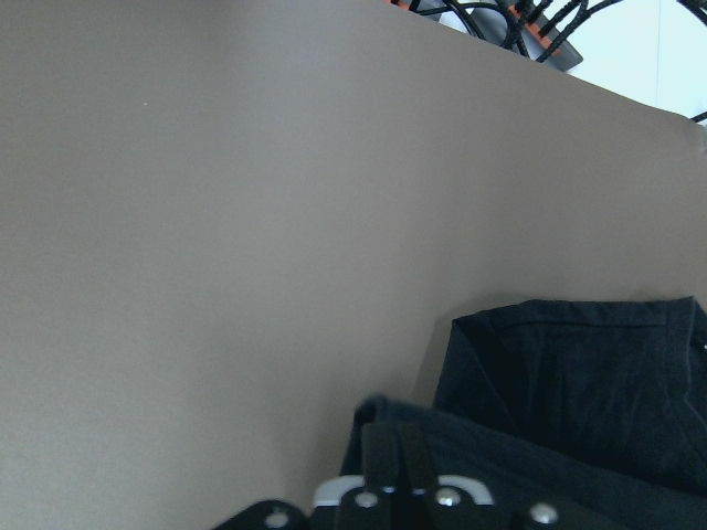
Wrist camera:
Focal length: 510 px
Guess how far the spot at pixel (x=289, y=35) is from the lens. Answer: I'd estimate 0.325 m.
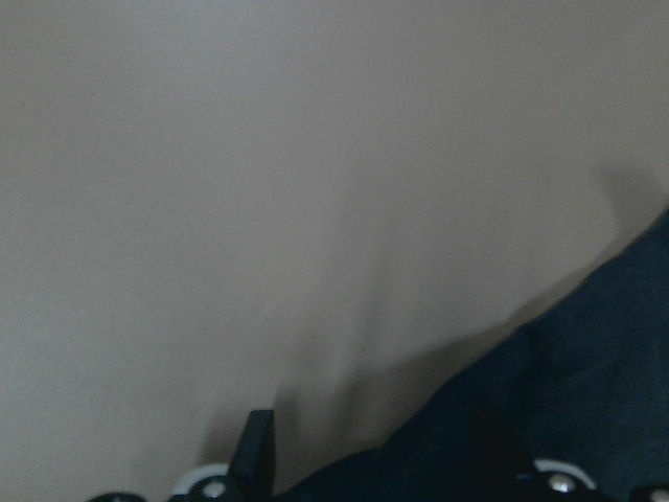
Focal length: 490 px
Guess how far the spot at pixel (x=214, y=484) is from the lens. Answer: I'd estimate 0.108 m.
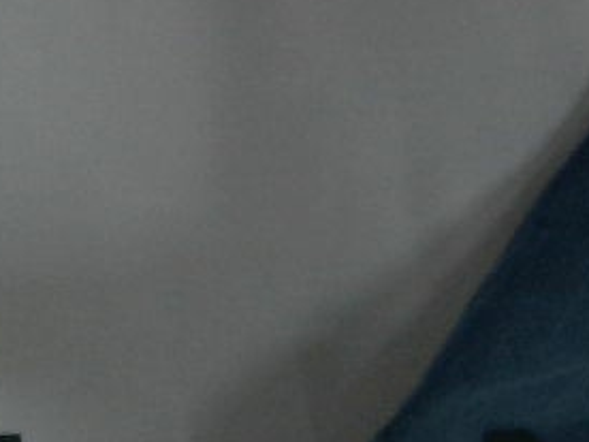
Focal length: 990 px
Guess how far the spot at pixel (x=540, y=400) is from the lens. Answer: I'd estimate 0.256 m.
